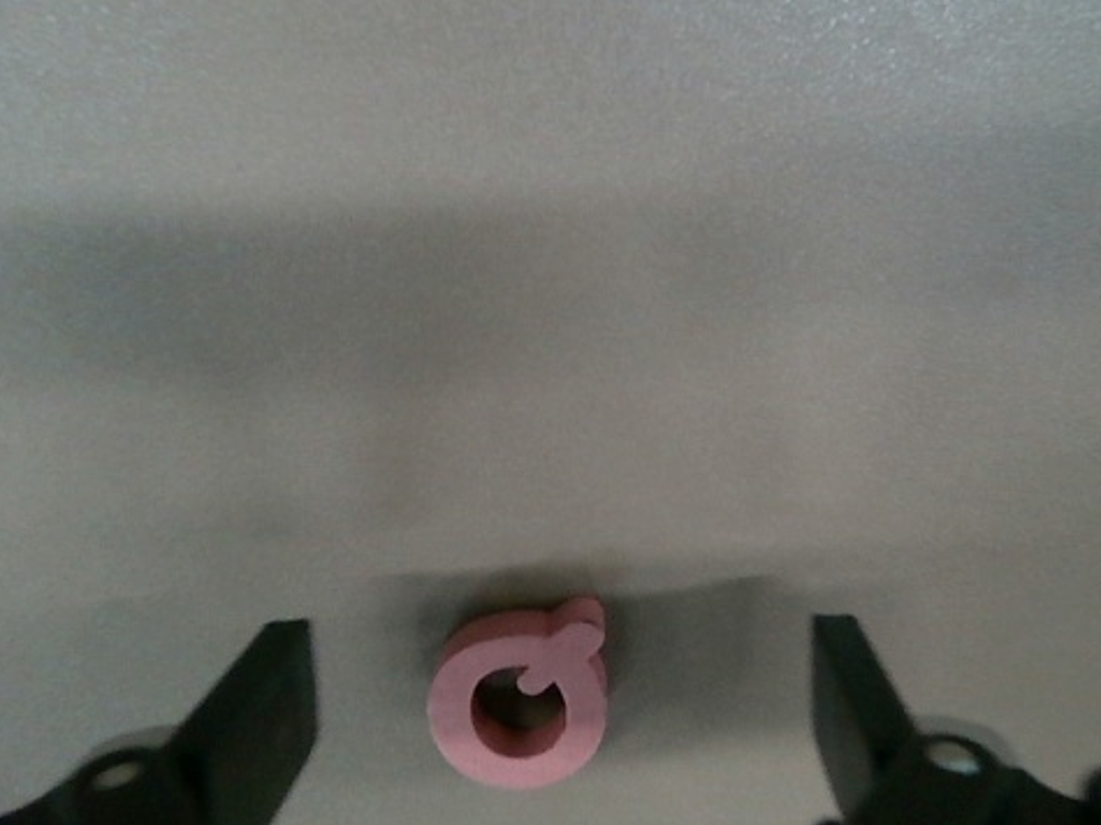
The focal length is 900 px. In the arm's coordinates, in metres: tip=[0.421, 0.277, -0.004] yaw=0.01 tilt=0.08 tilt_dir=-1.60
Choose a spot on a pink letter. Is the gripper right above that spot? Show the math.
Pink letter: pixel (520, 698)
Where the gripper would land: (562, 638)
Offset right in the image ~ -0.009 m
Offset up in the image ~ -0.014 m
Image right, in the arm's axes = (cos(yaw), sin(yaw)) = (cos(0.01), sin(0.01)) = (1.000, 0.010)
Image up, in the arm's axes = (-sin(yaw), cos(yaw)) = (-0.010, 1.000)
Move = offset right * image right + offset up * image up = -0.009 * (1.000, 0.010) + (-0.014) * (-0.010, 1.000) = (-0.009, -0.014) m
New position = tip + move = (0.421, 0.277) + (-0.009, -0.014) = (0.412, 0.263) m
Length of the move = sqrt((-0.009)**2 + (-0.014)**2) = 0.017 m
Lined up (within 0.02 m)? 0.017 < 0.02, so yes
